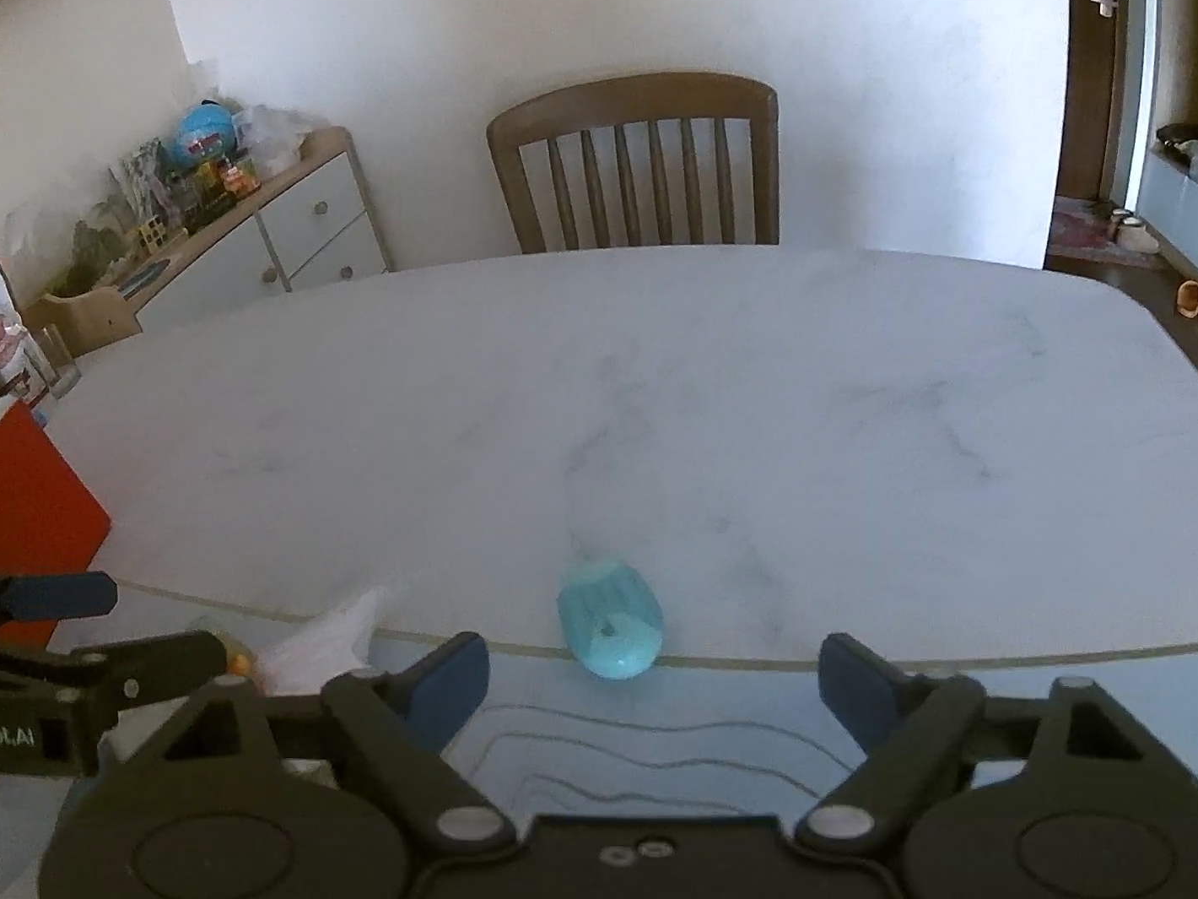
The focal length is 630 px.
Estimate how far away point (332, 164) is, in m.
0.878
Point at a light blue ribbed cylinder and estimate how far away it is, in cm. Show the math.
Position in the image: (609, 618)
Opposite edges: (600, 561), (623, 680)
Size in pixels = √((623 − 600)² + (680 − 561)²) = 121 px
Physical size ≈ 3.8 cm
Depth = focal length × physical size ÷ size in pixels = 630 × 3.8 ÷ 121 = 19.8 cm
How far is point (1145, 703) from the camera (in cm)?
14.8
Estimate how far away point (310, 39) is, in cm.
76.1
